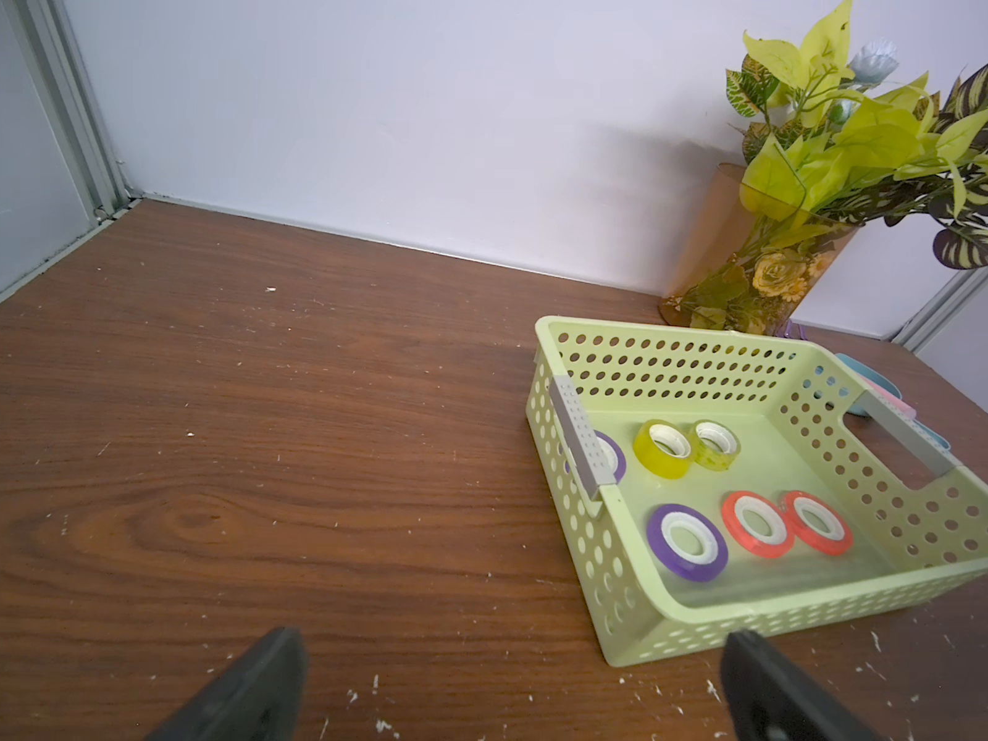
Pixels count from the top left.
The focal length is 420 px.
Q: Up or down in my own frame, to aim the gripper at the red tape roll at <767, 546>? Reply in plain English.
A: For pointing at the red tape roll at <767, 546>, the required vertical shift in gripper coordinates is down.
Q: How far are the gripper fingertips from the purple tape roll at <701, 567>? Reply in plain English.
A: From the fingertips, the distance to the purple tape roll at <701, 567> comes to 9.1 in.
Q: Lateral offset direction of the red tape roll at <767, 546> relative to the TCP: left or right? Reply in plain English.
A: For alignment with the red tape roll at <767, 546>, the direction of travel is right.
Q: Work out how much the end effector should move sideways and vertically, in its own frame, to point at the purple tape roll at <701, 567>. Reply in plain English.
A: To line the gripper up with the purple tape roll at <701, 567> in its own frame, it should move 5.0 in to the right and 5.2 in down.
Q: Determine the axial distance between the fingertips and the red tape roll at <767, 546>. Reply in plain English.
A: Moving straight along its axis, the tool tip reaches the level of the red tape roll at <767, 546> after 6.6 in.
